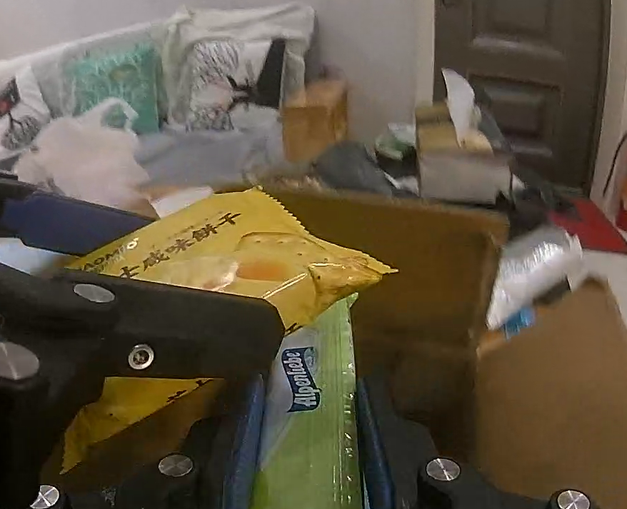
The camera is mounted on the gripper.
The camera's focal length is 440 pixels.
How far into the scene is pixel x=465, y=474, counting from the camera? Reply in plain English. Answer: Along the camera's viewing axis, pixel x=465, y=474 is 2.9 in out.
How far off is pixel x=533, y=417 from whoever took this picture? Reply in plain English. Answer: Relative to the camera, pixel x=533, y=417 sits at a depth of 5.3 in.
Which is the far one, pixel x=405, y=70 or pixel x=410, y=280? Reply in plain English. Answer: Comparing pixel x=405, y=70 with pixel x=410, y=280, the object at greater depth is pixel x=405, y=70.
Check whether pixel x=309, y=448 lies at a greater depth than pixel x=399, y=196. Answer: No.
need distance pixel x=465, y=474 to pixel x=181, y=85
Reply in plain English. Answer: Pixel x=465, y=474 and pixel x=181, y=85 are 71.6 in apart.
